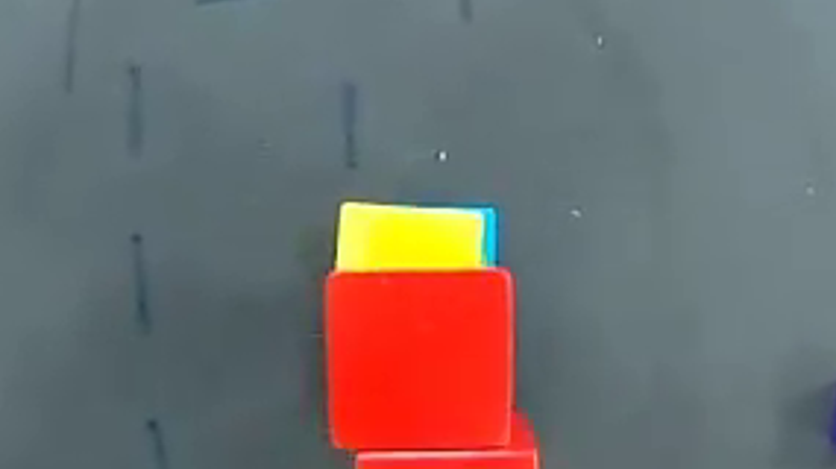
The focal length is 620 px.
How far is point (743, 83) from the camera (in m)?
0.224
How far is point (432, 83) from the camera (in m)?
0.217
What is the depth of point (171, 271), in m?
0.212
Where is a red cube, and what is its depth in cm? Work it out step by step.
Location: (420, 341)
Edges: (327, 359), (511, 359)
Size in the image = 511 − 327 = 184 px
Real size ≈ 3.0 cm
Distance from the camera = focal length × real size ÷ size in the image = 620 × 3.0 ÷ 184 = 10.1 cm
